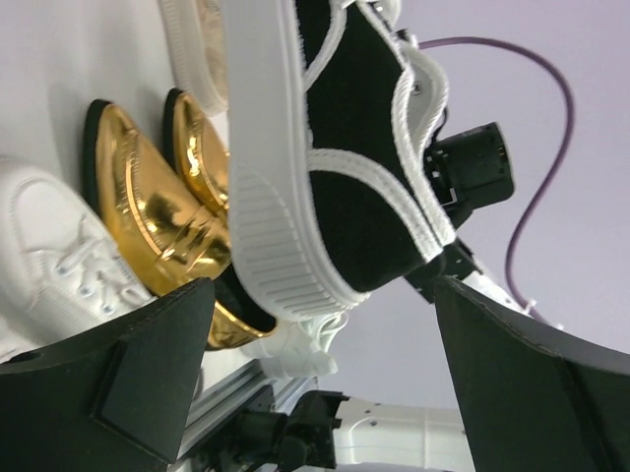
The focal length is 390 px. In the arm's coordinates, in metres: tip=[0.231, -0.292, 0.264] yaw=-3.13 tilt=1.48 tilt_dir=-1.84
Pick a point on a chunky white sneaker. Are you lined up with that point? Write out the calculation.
Chunky white sneaker: at (66, 280)
Where the gripper would land if lowered vertically: (322, 286)
Gap right in the image ≈ 0.036 m (as if seen from straight overhead; perspective puts the point's pixel left of the landing spot)
Gap up in the image ≈ 0.031 m
Image right, in the arm's axes = (cos(yaw), sin(yaw)) = (cos(-3.13), sin(-3.13)) = (-1.000, -0.012)
Image up, in the arm's axes = (-sin(yaw), cos(yaw)) = (0.012, -1.000)
Move = gap right × image right + gap up × image up = 0.036 × (-1.000, -0.012) + 0.031 × (0.012, -1.000) = (-0.036, -0.031) m
Goal = tip + move = (0.231, -0.292) + (-0.036, -0.031) = (0.195, -0.323) m
Distance to move = √((-0.036)² + (-0.031)²) = 0.048 m
Lined up (within 0.02 m)? 0.048 ≥ 0.02, so no
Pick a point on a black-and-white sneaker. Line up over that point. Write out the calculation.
Black-and-white sneaker: at (338, 102)
Where the gripper would land if lowered vertically: (322, 286)
Gap right in the image ≈ -0.030 m (as if seen from straight overhead; perspective puts the point's pixel right of the landing spot)
Gap up in the image ≈ 0.060 m
Image right, in the arm's axes = (cos(yaw), sin(yaw)) = (cos(-3.13), sin(-3.13)) = (-1.000, -0.012)
Image up, in the arm's axes = (-sin(yaw), cos(yaw)) = (0.012, -1.000)
Move = gap right × image right + gap up × image up = -0.030 × (-1.000, -0.012) + 0.060 × (0.012, -1.000) = (0.031, -0.060) m
Goal = tip + move = (0.231, -0.292) + (0.031, -0.060) = (0.262, -0.352) m
Distance to move = √(0.031² + (-0.060)²) = 0.068 m
Already lined up (within 0.02 m)? 0.068 ≥ 0.02, so no
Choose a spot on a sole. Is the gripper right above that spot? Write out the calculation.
Sole: at (184, 36)
Where the gripper would land if lowered vertically: (322, 286)
Gap right in the image ≈ 0.116 m (as if seen from straight overhead; perspective puts the point's pixel left of the landing spot)
Gap up in the image ≈ 0.361 m
Image right, in the arm's axes = (cos(yaw), sin(yaw)) = (cos(-3.13), sin(-3.13)) = (-1.000, -0.012)
Image up, in the arm's axes = (-sin(yaw), cos(yaw)) = (0.012, -1.000)
Move = gap right × image right + gap up × image up = 0.116 × (-1.000, -0.012) + 0.361 × (0.012, -1.000) = (-0.112, -0.362) m
Goal = tip + move = (0.231, -0.292) + (-0.112, -0.362) = (0.119, -0.654) m
Distance to move = √((-0.112)² + (-0.362)²) = 0.379 m
Lined up (within 0.02 m)? 0.379 ≥ 0.02, so no
